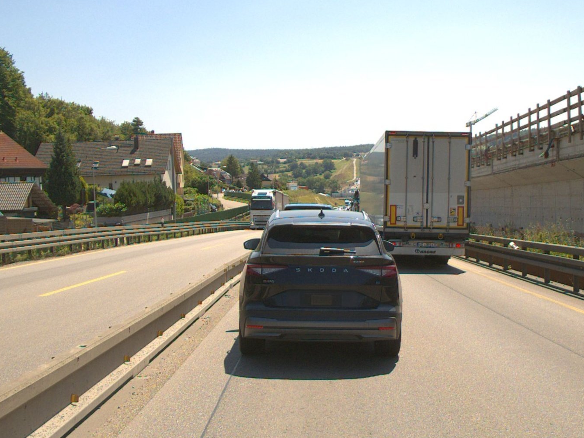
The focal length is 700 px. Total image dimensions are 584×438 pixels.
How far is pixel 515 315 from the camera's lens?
36.7 ft

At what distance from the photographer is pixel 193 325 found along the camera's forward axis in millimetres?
10129

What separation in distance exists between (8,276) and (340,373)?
14136 millimetres

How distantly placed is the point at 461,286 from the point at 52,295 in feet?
28.9

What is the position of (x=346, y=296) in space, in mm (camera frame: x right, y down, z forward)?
(552, 747, 7045)

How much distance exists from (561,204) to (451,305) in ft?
58.9

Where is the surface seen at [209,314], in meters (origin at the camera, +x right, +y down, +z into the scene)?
(-1.32, 1.46, 11.31)

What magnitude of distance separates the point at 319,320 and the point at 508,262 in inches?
622

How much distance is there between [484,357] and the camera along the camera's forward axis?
25.9 ft

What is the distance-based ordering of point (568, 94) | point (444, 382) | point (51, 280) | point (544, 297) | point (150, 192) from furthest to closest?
1. point (150, 192)
2. point (568, 94)
3. point (51, 280)
4. point (544, 297)
5. point (444, 382)

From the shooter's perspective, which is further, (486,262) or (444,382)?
(486,262)

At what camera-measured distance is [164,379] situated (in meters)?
6.84

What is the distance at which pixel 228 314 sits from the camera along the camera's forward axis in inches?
446

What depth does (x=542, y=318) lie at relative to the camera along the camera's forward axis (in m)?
11.1

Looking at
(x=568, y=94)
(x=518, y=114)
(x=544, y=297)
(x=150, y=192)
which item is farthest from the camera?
(x=150, y=192)

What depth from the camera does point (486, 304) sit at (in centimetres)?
1255

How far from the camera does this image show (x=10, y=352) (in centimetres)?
835

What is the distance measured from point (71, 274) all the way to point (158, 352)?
1172 cm

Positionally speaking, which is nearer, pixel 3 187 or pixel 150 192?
pixel 3 187

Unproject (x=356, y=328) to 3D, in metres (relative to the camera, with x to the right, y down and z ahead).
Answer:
(0.63, 1.02, 6.82)

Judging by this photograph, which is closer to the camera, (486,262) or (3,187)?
(486,262)

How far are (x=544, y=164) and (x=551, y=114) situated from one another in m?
2.11

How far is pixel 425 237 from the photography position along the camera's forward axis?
2412 cm
